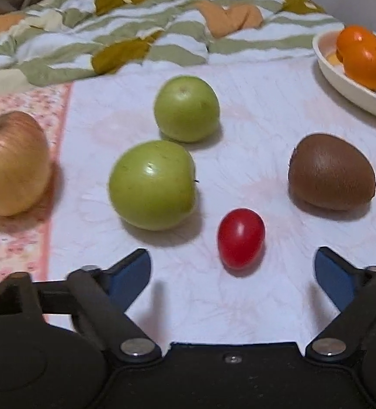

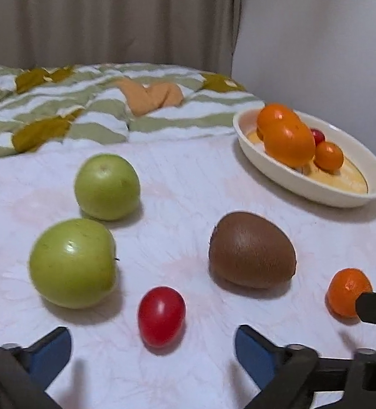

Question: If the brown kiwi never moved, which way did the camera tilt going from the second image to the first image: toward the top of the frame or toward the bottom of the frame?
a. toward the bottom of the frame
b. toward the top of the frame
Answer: a.

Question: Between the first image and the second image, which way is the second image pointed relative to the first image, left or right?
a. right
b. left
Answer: a.

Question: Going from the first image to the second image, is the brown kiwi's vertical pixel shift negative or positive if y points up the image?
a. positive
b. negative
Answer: b.

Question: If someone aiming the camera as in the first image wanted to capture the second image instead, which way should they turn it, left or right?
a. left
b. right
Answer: b.

